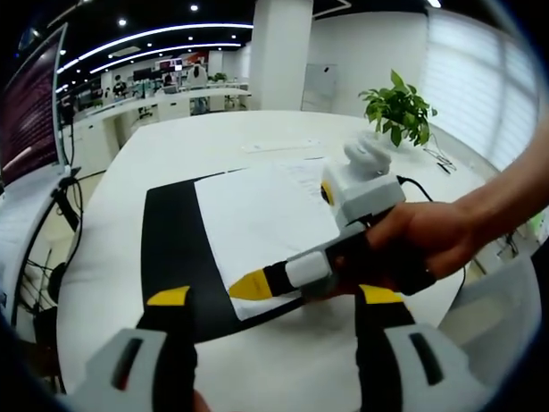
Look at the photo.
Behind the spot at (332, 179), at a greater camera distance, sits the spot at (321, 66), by 245.4 centimetres.
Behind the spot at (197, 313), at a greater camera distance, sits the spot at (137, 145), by 37.3 centimetres.
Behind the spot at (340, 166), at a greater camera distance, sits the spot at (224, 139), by 42.1 centimetres.
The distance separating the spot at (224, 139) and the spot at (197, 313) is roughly 53.8 centimetres.
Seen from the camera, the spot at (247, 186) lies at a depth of 36.8 centimetres.
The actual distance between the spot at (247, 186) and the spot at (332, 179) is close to 23.1 centimetres.
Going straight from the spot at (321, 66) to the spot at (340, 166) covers 355.9 centimetres.
